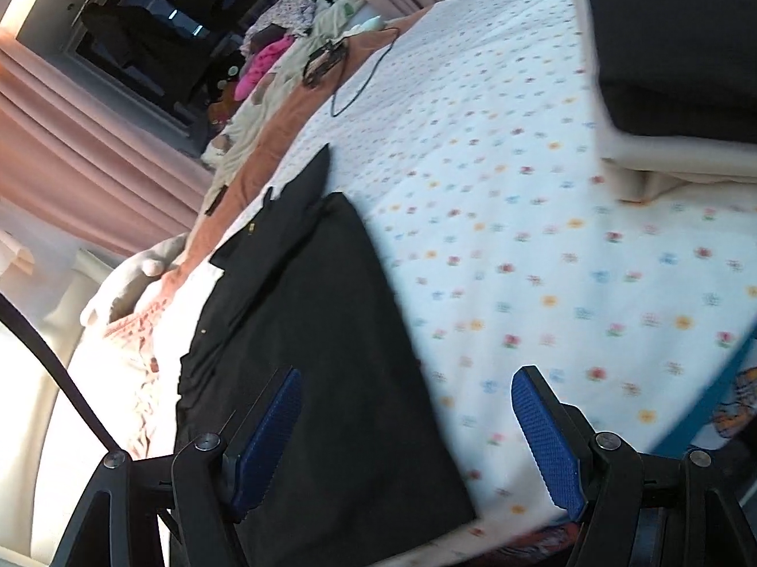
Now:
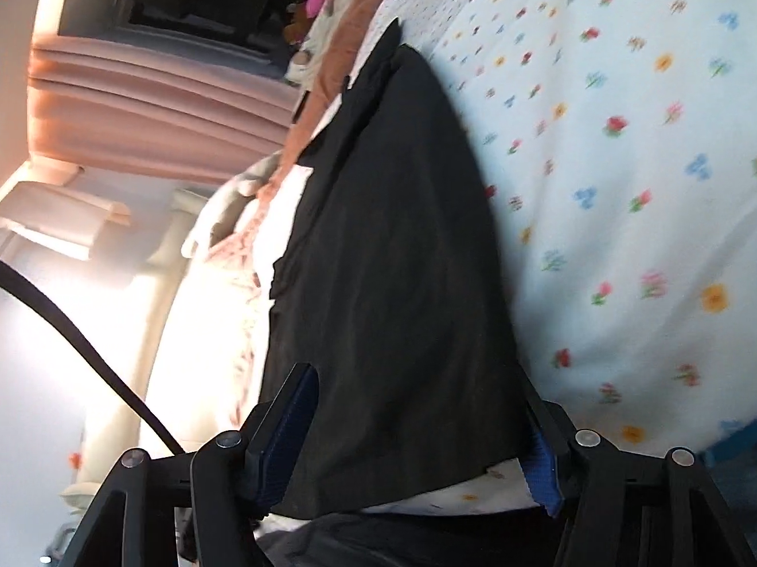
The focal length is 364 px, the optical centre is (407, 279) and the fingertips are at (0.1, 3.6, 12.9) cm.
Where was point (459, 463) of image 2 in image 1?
[418, 529]
